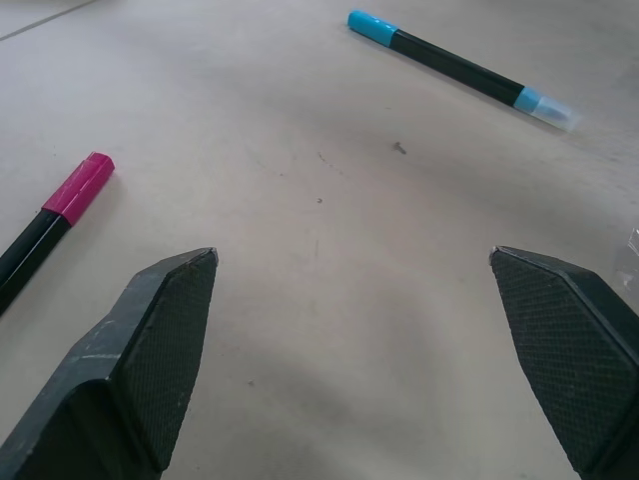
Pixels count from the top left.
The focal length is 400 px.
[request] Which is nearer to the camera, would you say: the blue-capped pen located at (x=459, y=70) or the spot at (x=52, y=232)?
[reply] spot at (x=52, y=232)
